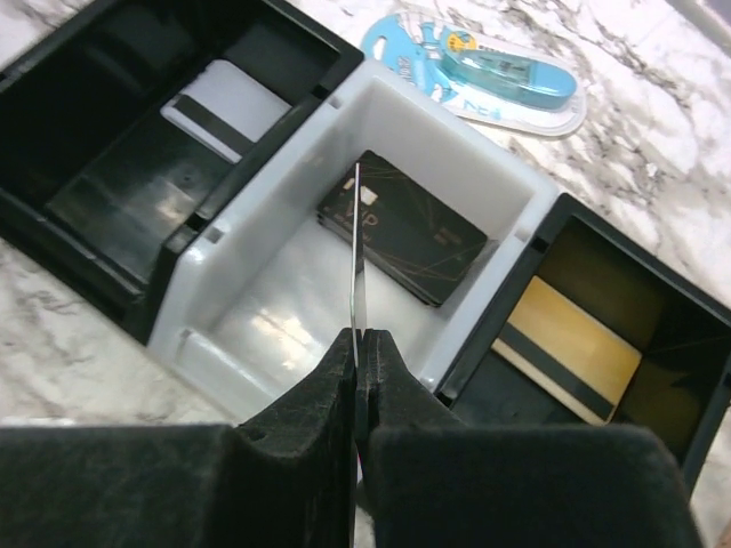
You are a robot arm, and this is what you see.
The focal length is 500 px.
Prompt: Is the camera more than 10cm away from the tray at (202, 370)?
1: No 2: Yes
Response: 2

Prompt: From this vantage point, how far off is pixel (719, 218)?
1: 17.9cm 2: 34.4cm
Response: 2

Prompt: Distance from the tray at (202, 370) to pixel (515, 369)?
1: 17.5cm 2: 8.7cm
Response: 1

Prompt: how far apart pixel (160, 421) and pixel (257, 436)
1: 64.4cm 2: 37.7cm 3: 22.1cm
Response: 3

